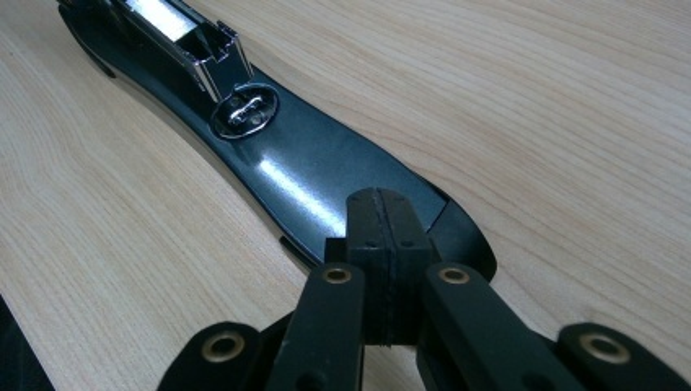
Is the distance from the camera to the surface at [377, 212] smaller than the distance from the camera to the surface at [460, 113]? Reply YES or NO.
YES
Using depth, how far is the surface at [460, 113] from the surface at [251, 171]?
9.2 cm
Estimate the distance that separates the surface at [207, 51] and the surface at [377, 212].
8.3 cm
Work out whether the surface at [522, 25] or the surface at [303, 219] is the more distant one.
the surface at [522, 25]
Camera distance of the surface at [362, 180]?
12.6 cm
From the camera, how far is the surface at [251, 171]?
13.2 cm
